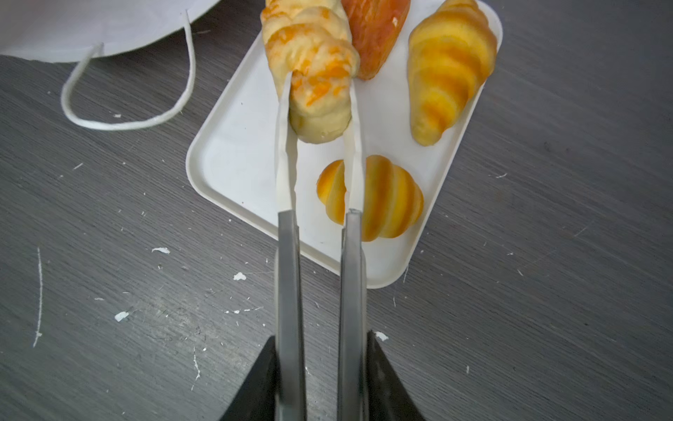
If this image is rotated 90 degrees counterclockwise, would the yellow croissant end up above or below the gripper?

above

If the robot grabbed at the view's centre and missed the yellow croissant, which way should the next attempt move, left or right?

right

